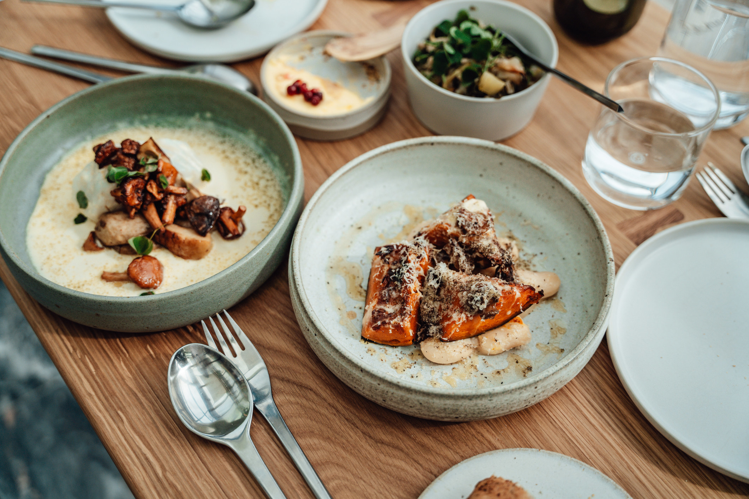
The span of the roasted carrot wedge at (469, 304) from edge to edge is 4 centimetres.
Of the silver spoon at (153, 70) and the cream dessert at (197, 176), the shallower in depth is the cream dessert.
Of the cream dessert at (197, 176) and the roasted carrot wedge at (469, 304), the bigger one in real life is the cream dessert.
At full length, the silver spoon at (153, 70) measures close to 19 centimetres.
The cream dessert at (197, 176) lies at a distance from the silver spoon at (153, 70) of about 14 centimetres.
